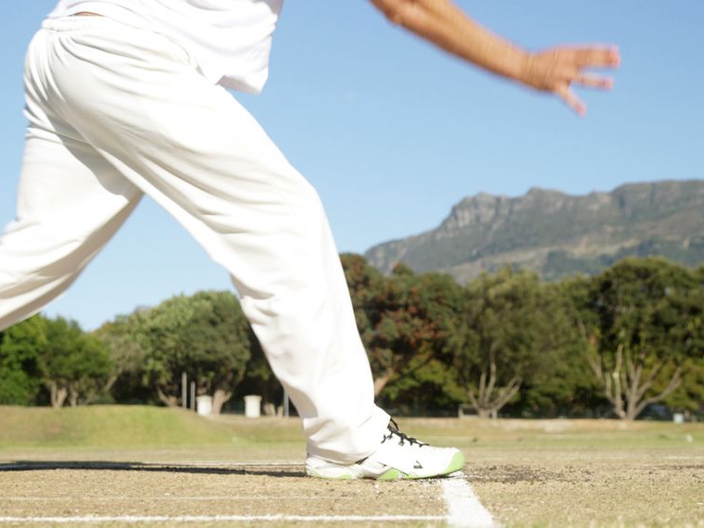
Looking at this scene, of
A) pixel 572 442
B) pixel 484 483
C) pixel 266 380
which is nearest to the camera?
pixel 484 483

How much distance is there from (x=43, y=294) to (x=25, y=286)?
4.4 inches

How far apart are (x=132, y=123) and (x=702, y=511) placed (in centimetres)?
257

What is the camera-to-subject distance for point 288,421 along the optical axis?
44.5 metres

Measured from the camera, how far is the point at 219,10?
4.05m

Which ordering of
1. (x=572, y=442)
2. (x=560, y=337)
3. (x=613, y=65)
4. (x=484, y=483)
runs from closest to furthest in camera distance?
1. (x=613, y=65)
2. (x=484, y=483)
3. (x=572, y=442)
4. (x=560, y=337)

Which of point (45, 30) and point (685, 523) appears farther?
point (45, 30)

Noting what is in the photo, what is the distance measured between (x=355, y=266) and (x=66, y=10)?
62.2 m

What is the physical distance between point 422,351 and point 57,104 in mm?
66321

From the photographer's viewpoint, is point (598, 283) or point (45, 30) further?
point (598, 283)

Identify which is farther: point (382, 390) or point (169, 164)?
point (382, 390)

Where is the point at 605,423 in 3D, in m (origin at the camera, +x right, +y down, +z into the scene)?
(12.08, 7.63, 47.95)

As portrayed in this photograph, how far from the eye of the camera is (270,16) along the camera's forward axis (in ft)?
13.7

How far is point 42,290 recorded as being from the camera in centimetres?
447

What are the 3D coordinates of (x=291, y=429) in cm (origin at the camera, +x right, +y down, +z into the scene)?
(-258, 702, 4192)

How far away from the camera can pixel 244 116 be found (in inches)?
162

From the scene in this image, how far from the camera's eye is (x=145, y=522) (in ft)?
9.93

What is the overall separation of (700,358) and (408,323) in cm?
2012

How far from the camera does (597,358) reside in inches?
2806

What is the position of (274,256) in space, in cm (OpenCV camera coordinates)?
(-32, -3, 412)

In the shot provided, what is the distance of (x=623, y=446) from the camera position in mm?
15521

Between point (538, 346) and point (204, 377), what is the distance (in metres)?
23.7

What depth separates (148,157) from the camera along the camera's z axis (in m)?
4.09
